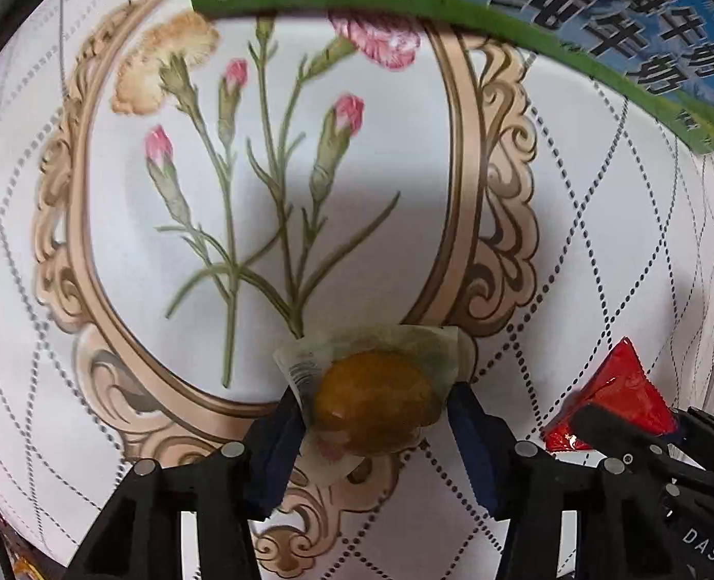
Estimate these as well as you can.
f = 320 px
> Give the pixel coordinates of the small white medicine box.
Not found
> Find the yellow pastry packet and give the pixel.
(375, 399)
> What's the range from the camera to the surface at (233, 453)? Roughly is fine. Spell it out.
Seven centimetres
